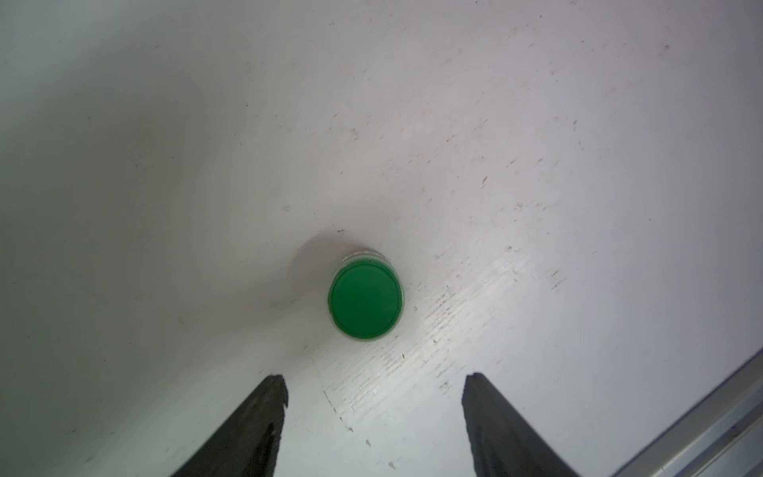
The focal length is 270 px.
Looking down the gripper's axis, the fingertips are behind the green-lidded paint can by 0.027 meters.
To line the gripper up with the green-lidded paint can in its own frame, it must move 0.019 meters up.
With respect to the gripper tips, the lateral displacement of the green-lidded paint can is 0.004 meters left.
